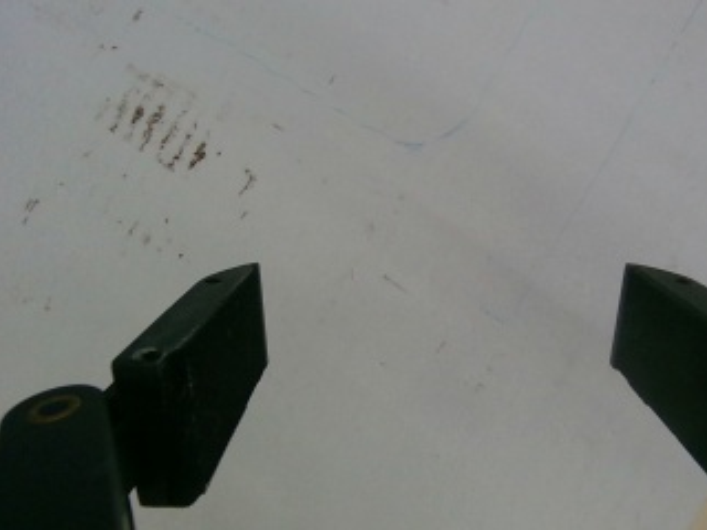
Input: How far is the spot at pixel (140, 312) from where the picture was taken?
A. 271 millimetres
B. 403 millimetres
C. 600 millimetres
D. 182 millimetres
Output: A
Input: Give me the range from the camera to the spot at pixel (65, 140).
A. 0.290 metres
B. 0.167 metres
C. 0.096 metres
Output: A
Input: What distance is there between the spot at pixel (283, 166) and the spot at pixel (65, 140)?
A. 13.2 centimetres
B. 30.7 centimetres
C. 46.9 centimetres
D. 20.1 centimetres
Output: A
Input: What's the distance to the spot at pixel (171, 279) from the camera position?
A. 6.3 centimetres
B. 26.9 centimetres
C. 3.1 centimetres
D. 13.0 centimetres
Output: B
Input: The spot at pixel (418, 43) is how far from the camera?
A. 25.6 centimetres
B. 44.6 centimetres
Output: A
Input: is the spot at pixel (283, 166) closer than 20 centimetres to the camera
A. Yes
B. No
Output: B
